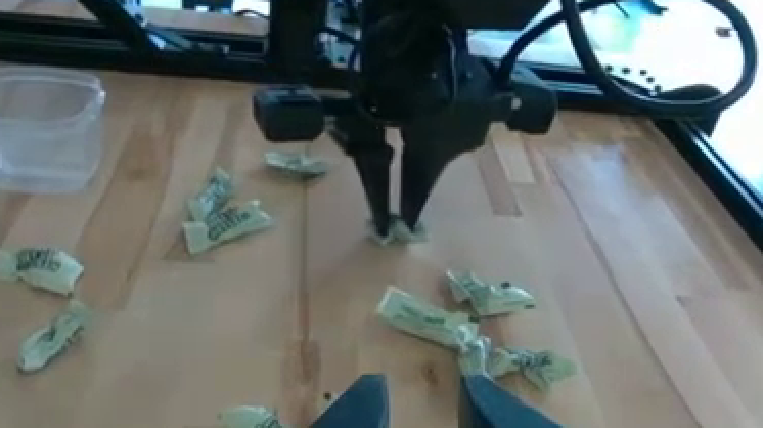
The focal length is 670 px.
1. From the wrist camera, does the pale green sachet at pixel [43, 267] show up left or right of the gripper?
From what I can see, left.
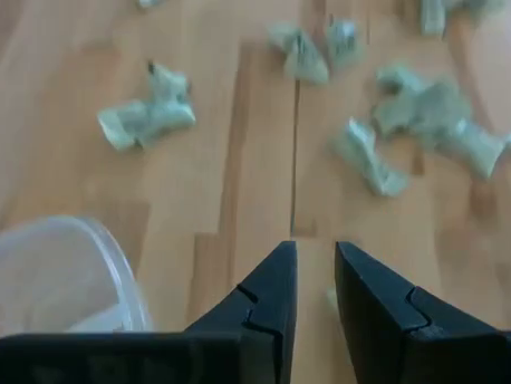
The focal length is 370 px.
2. From the wrist camera, does the pale green sachet at pixel [354, 145] show up left or right of the gripper?
From what I can see, right.
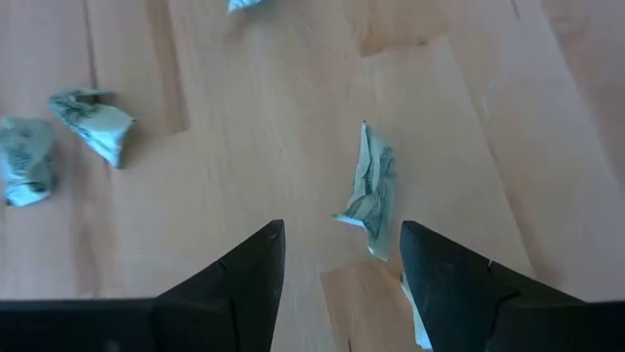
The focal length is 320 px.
3. From the wrist camera, does the green-and-white Stevia sachet at pixel [96, 120] show up left or right of the gripper?
From what I can see, left.
